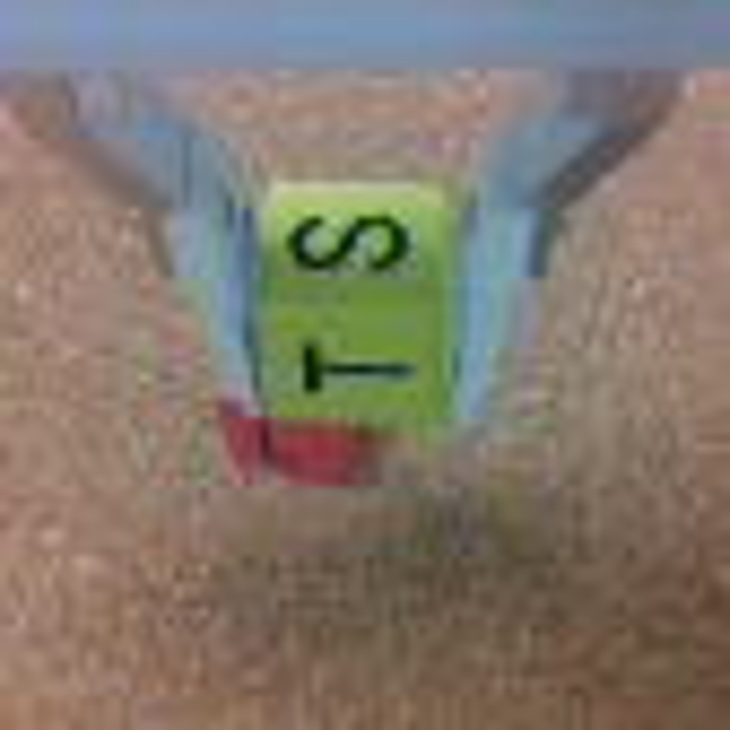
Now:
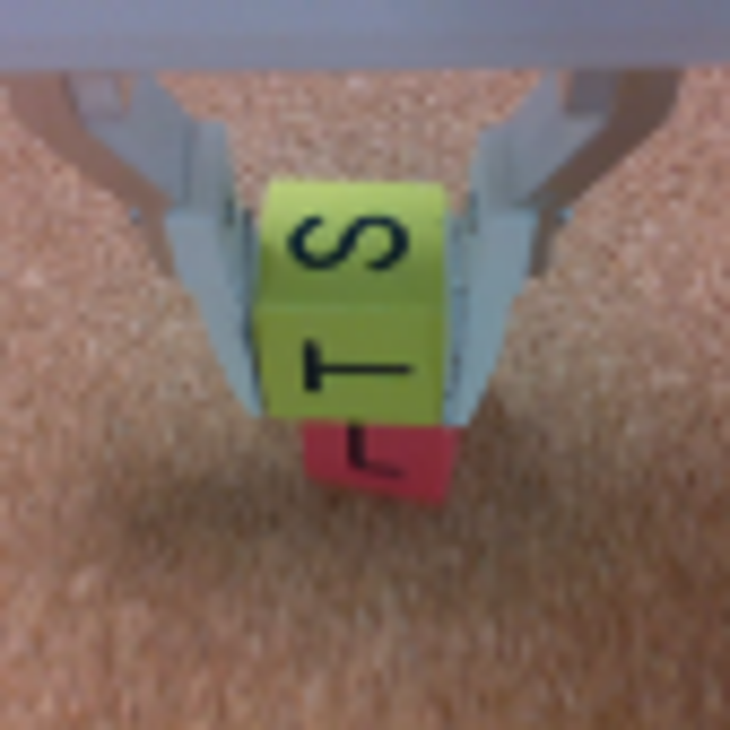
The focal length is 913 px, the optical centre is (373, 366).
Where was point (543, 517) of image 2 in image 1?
[412, 504]
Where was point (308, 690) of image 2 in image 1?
[214, 631]
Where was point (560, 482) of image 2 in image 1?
[430, 477]
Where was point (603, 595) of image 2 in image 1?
[450, 567]
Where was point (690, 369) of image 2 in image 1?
[550, 388]
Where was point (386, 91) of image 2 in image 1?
[333, 130]
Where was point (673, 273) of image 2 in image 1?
[550, 305]
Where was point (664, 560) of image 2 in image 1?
[502, 542]
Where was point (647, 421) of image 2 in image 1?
[507, 430]
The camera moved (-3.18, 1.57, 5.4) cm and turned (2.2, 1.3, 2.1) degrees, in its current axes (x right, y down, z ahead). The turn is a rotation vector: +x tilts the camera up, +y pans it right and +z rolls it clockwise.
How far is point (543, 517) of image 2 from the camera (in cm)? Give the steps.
Same point in image 1: (412, 504)
Lens distortion: small
Corrected for the turn = (412, 504) rotated by (-2.2, -1.3, -2.1) degrees = (397, 539)
Shift in x = 397 − 543 = -146 px
Pixels from centre = 397 − 373 = 24 px
Depth = (focal length × move right − pixels from centre × move ahead) / shift = (913 × (-3.18) − 24 × 5.4) / (-146) = (-2903.34 − 129.6) / (-146) = -3032.94 / (-146) = 20.8 cm
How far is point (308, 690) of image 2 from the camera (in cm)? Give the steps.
Same point in image 1: (214, 631)
Lens distortion: small
Corrected for the turn = (214, 631) rotated by (-2.2, -1.3, -2.1) degrees = (201, 677)
Shift in x = 201 − 308 = -107 px
Pixels from centre = 201 − 373 = -172 px
Depth = (focal length × move right − pixels from centre × move ahead) / shift = (913 × (-3.18) − (-172) × 5.4) / (-107) = (-2903.34 − (-928.8)) / (-107) = -1974.54 / (-107) = 18.5 cm
